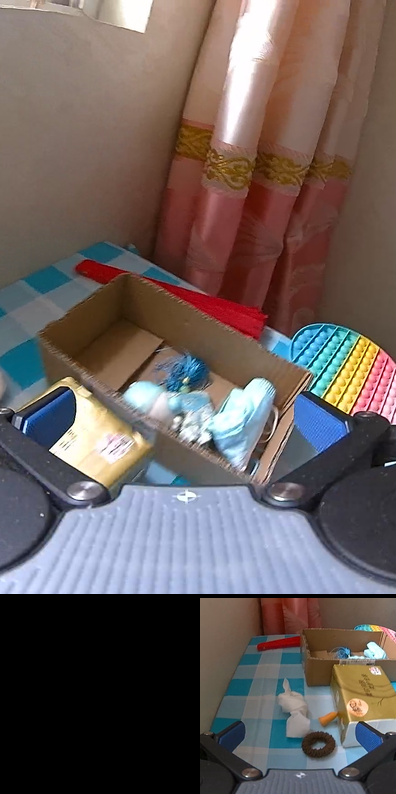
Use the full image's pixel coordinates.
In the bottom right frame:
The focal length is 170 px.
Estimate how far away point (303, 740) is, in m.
0.23
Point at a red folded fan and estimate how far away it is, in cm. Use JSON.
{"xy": [279, 643], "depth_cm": 47.5}
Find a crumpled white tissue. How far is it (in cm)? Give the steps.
Position in the image: (294, 708)
Opposite edges: (282, 710), (306, 704)
Span in the image = √((306 - 282)² + (710 - 704)²) = 25 px
Physical span ≈ 4.1 cm
Distance = focal length × physical span / span in the image = 170 × 4.1 / 25 = 27.9 cm
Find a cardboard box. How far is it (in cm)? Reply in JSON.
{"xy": [350, 660], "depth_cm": 30.1}
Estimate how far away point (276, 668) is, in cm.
39.9
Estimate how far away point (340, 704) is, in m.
0.25
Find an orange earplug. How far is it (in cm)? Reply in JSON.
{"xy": [327, 718], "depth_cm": 25.9}
